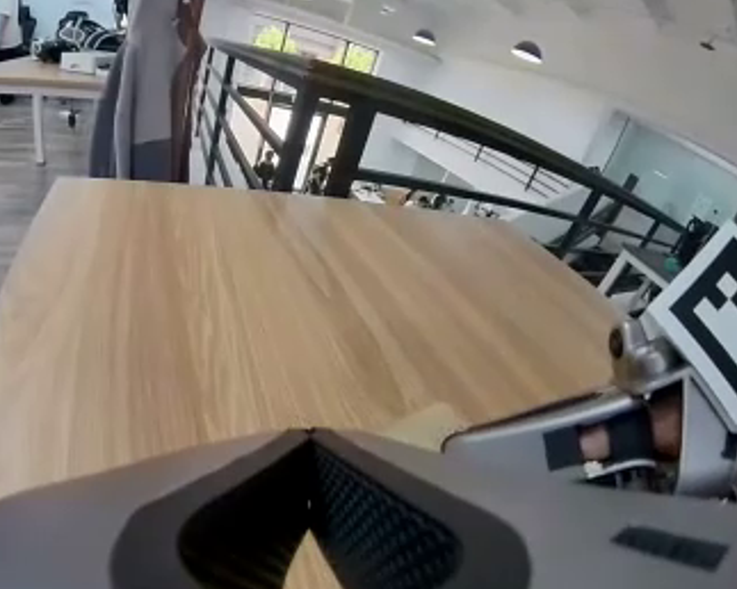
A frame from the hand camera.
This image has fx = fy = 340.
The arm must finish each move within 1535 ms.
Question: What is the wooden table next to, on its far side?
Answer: It is next to a dark railing.

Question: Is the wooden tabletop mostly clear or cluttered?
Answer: The tabletop is mostly clear.

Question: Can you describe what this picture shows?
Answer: A gripper is held over a bare wooden table beside a dark railing, with a bright, open office space in the background.

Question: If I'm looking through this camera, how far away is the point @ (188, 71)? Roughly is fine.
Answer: approximately 0.66 m

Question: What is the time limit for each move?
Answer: 1535 ms

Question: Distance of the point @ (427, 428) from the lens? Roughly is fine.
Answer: approximately 0.32 m

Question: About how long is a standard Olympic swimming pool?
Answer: 50 metres

